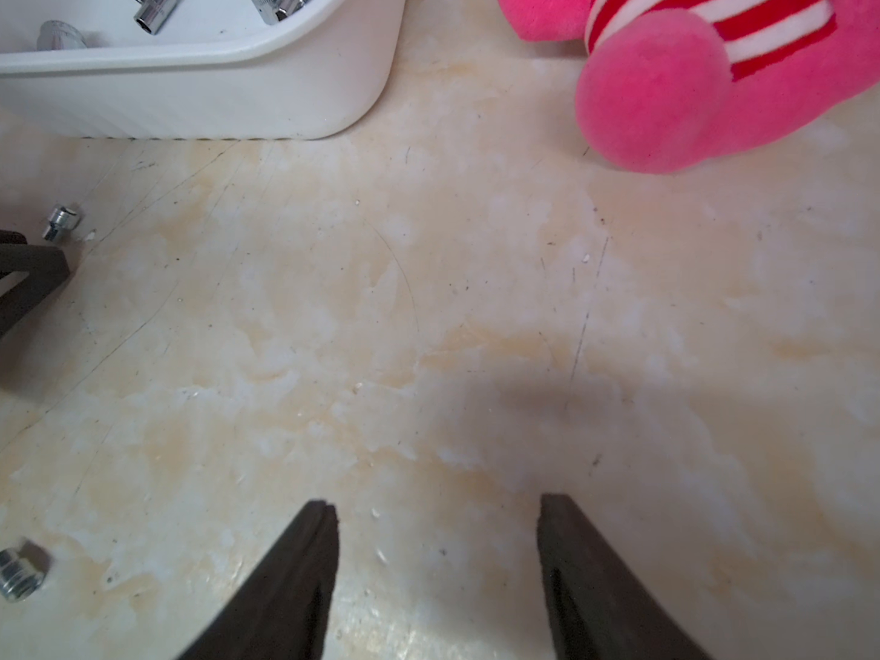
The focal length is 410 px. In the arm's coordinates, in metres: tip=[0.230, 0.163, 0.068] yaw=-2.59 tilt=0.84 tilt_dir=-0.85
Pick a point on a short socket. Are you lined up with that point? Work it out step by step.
Short socket: pixel (156, 9)
Spot straight below the gripper: (462, 506)
Offset right in the image ~ -0.181 m
Offset up in the image ~ 0.255 m
Image right, in the arm's axes = (cos(yaw), sin(yaw)) = (cos(-2.59), sin(-2.59)) = (-0.852, -0.524)
Image up, in the arm's axes = (-sin(yaw), cos(yaw)) = (0.524, -0.852)
Move = offset right * image right + offset up * image up = -0.181 * (-0.852, -0.524) + 0.255 * (0.524, -0.852) = (0.288, -0.122) m
Target = tip + move = (0.230, 0.163) + (0.288, -0.122) = (0.518, 0.041) m
Length of the move = sqrt(0.288**2 + (-0.122)**2) = 0.313 m
Lined up (within 0.02 m)? 0.313 >= 0.02, so no
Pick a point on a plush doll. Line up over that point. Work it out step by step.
Plush doll: pixel (733, 35)
Spot straight below the gripper: (462, 506)
Offset right in the image ~ 0.093 m
Offset up in the image ~ 0.130 m
Image right, in the arm's axes = (cos(yaw), sin(yaw)) = (cos(-2.59), sin(-2.59)) = (-0.852, -0.524)
Image up, in the arm's axes = (-sin(yaw), cos(yaw)) = (0.524, -0.852)
Move = offset right * image right + offset up * image up = 0.093 * (-0.852, -0.524) + 0.130 * (0.524, -0.852) = (-0.011, -0.159) m
Target = tip + move = (0.230, 0.163) + (-0.011, -0.159) = (0.219, 0.004) m
Length of the move = sqrt((-0.011)**2 + (-0.159)**2) = 0.159 m
Already lined up (within 0.02 m)? 0.159 >= 0.02, so no
